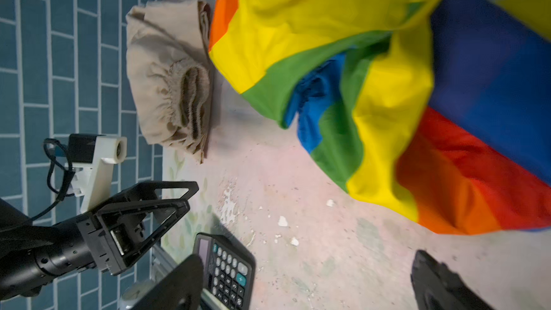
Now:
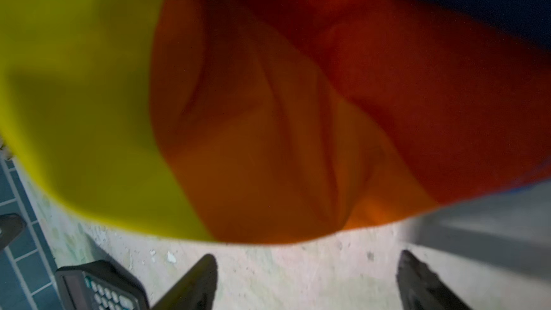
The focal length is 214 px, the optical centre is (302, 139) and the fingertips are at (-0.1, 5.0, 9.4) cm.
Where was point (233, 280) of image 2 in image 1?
[346, 263]
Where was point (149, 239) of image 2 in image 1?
[279, 226]
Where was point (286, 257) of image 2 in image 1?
[395, 251]
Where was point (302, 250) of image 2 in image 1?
[408, 248]
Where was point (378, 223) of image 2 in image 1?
[469, 233]
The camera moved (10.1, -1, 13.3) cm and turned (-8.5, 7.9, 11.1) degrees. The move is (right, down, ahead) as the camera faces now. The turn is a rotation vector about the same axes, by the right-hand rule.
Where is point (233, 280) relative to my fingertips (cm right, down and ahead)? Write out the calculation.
Match in image 1: (346, 263)
Lens distortion: small
Corrected for the turn = (346, 263) rotated by (8.5, -7.9, -11.1) degrees = (332, 215)
Disparity in x = 332 - 233 = 99 px
Pixels from centre = 332 - 302 = 30 px
Depth = (focal length * move right - pixels from centre * move ahead) / disparity = (214 * 10.1 - 30 * 13.3) / 99 = (2161.4 - 399) / 99 = 1762.4 / 99 = 17.8 cm
Right of the camera ≈ -5.8 cm
Down from the camera ≈ 11.0 cm
Offset = (right, down, depth) - fingertips = (-5.8, 11.0, 17.8) - (-0.1, 5.0, 9.4) = (-5.7, 6.0, 8.4) cm
Between the fingers? no
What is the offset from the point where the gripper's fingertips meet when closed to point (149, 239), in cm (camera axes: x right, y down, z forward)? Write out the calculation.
Match in image 1: (279, 226)
Lens distortion: small
Corrected for the turn = (279, 226) rotated by (8.5, -7.9, -11.1) degrees = (264, 198)
Disparity in x = 264 - 149 = 115 px
Pixels from centre = 264 - 302 = -38 px
Depth = (focal length * move right - pixels from centre * move ahead) / disparity = (214 * 10.1 - (-38) * 13.3) / 115 = (2161.4 - (-505.4)) / 115 = 2666.8 / 115 = 23.2 cm
Right of the camera ≈ -16.8 cm
Down from the camera ≈ 10.1 cm
Offset = (right, down, depth) - fingertips = (-16.8, 10.1, 23.2) - (-0.1, 5.0, 9.4) = (-16.7, 5.1, 13.8) cm
Between the fingers? no
